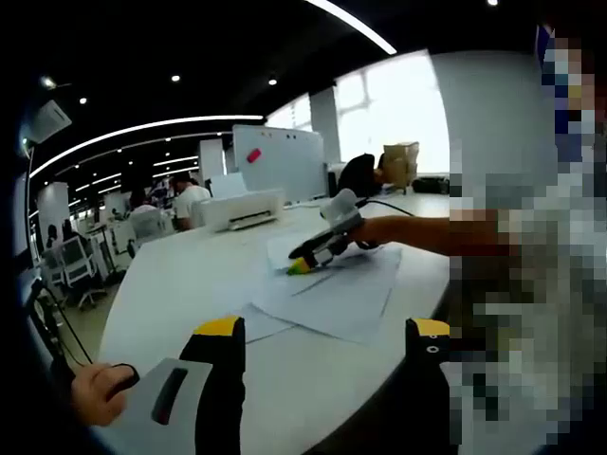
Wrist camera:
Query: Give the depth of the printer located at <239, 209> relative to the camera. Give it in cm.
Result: 89.7cm.
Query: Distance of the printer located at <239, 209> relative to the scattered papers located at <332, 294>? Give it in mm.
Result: 737mm.
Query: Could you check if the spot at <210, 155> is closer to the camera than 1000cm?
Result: Yes.
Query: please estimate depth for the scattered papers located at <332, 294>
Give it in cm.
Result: 31.5cm.
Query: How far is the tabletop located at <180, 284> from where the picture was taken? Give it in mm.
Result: 363mm.
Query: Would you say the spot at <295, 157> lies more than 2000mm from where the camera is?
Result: No.
